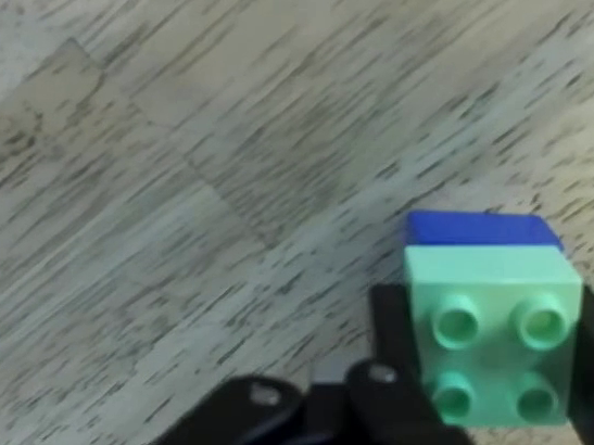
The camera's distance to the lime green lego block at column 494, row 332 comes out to 5.8 in.
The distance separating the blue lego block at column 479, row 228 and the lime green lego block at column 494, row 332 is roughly 1.1 in.
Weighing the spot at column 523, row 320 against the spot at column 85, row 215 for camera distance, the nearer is the spot at column 523, row 320.
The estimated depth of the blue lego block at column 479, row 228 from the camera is 6.7 in.
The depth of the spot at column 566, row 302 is 5.8 in.
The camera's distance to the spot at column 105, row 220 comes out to 7.1 in.
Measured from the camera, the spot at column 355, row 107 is 6.7 in away.
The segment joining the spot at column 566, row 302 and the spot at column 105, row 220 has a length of 4.0 in.
